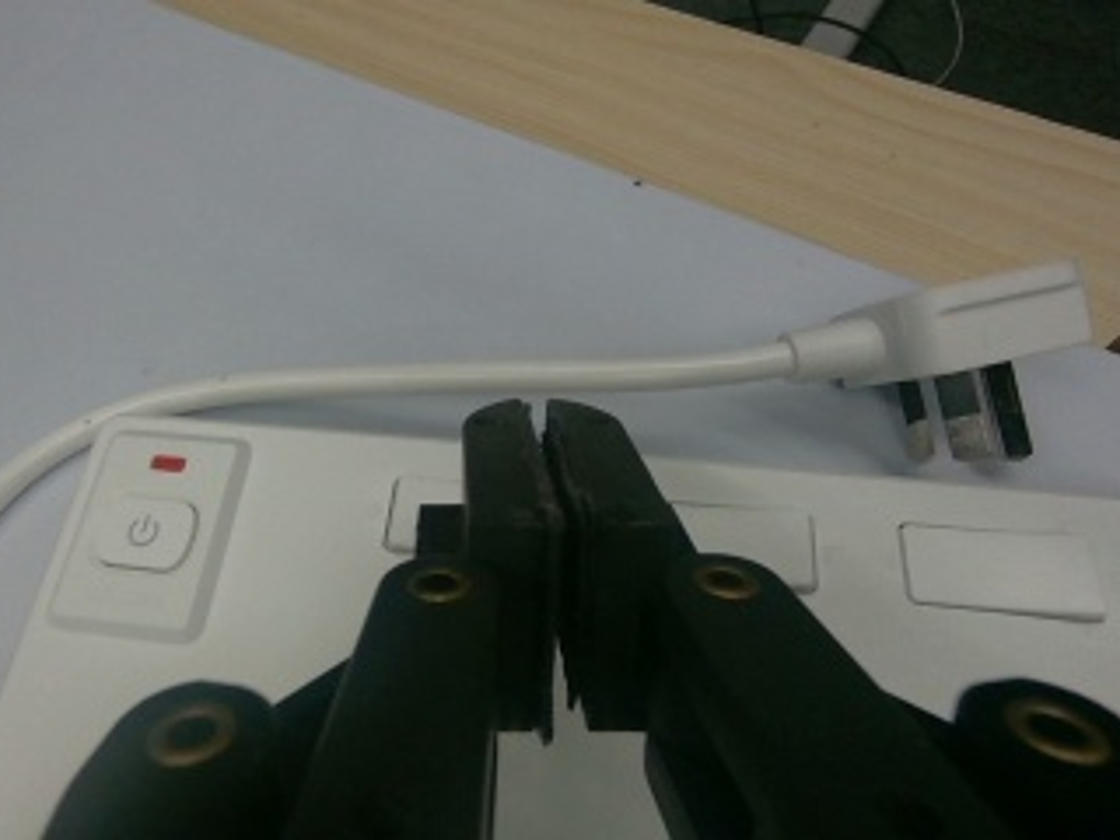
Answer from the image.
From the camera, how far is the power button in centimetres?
13.7cm
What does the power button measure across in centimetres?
1.3cm
